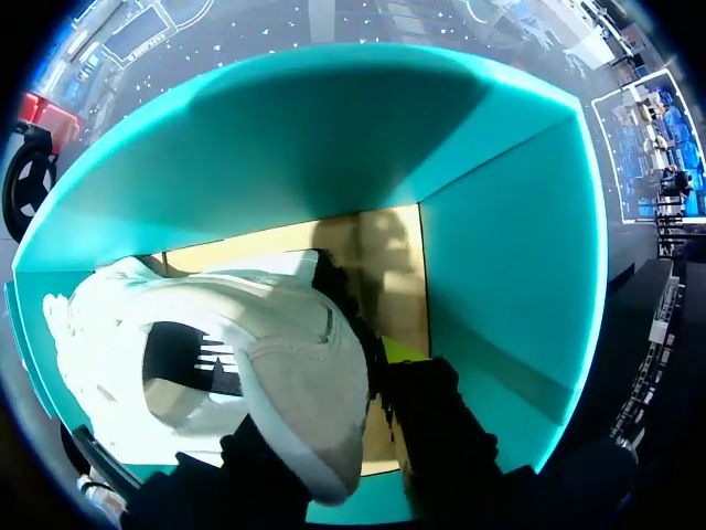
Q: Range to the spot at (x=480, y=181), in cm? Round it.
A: I'd estimate 9cm.
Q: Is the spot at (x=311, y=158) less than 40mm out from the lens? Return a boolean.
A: False
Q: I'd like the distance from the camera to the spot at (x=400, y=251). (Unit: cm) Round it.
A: The camera is 17cm from the spot at (x=400, y=251).
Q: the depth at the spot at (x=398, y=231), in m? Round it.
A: Roughly 0.17m.
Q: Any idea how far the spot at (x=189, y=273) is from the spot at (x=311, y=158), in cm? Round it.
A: Close to 16cm.
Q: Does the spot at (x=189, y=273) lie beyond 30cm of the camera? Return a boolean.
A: False
